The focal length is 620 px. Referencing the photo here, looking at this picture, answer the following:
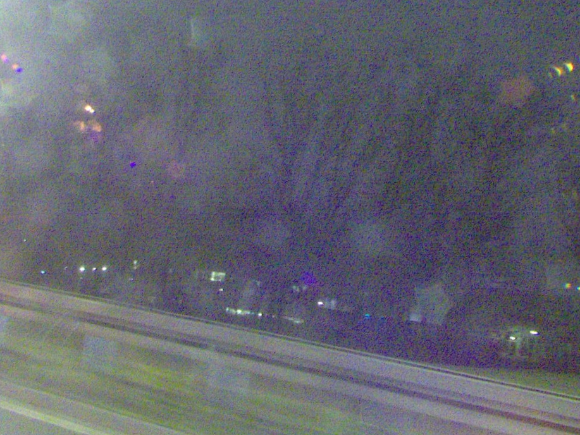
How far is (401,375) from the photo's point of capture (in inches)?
398

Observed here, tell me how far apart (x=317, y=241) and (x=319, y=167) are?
17.5 meters

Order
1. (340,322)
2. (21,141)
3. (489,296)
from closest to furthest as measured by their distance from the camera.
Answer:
(21,141), (489,296), (340,322)

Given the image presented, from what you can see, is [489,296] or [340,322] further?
[340,322]

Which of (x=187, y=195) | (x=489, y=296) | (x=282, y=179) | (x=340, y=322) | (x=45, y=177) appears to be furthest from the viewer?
(x=282, y=179)

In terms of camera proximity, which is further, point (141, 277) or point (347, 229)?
point (347, 229)

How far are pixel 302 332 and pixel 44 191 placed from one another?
21.0 m

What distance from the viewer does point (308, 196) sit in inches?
2631

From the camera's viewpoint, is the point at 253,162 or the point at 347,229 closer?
the point at 253,162

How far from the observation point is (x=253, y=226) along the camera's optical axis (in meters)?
45.2

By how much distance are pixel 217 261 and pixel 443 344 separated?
2057 centimetres

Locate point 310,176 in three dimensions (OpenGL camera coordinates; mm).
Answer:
(1979, 4139, -66635)

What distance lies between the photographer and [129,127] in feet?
174

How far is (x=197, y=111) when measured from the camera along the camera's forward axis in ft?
191

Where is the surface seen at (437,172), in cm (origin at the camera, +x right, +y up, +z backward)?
(1023, 303, -4584)

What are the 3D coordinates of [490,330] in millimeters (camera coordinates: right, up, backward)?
(17336, -9631, -57201)

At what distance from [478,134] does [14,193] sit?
177 feet

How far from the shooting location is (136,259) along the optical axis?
158ft

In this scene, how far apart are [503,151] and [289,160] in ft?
76.3

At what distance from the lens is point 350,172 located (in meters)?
73.5

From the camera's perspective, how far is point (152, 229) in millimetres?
49327

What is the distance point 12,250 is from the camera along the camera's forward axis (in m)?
47.8

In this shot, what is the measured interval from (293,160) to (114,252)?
2637cm
